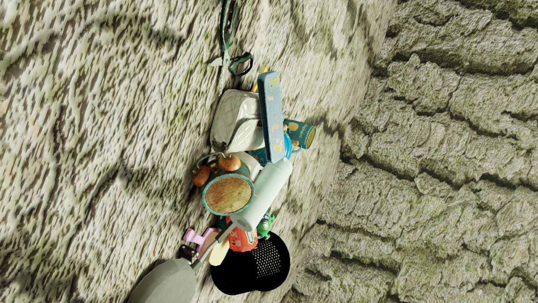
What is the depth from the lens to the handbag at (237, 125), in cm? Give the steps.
Edges: (235, 89), (235, 152)
Actual span across the line of sight ≈ 14.3 cm
Span in the image = 152 - 89 = 63 px
Focal length ≈ 390 px
Distance = focal length · actual span / span in the image = 390 · 14.3 / 63 = 88.5 cm
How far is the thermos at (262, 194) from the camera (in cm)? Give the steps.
Edges: (286, 158), (238, 227)
Actual span across the line of sight ≈ 20.2 cm
Span in the image = √((286 - 238)² + (227 - 158)²) = 84 px
Distance = focal length · actual span / span in the image = 390 · 20.2 / 84 = 93.8 cm
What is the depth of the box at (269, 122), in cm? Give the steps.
Edges: (266, 71), (276, 162)
Actual span across the line of sight ≈ 20.5 cm
Span in the image = √((276 - 266)² + (162 - 71)²) = 92 px
Distance = focal length · actual span / span in the image = 390 · 20.5 / 92 = 86.9 cm
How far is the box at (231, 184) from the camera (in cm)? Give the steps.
Edges: (226, 154), (226, 215)
Actual span across the line of sight ≈ 15.2 cm
Span in the image = 215 - 154 = 61 px
Distance = focal length · actual span / span in the image = 390 · 15.2 / 61 = 97.2 cm
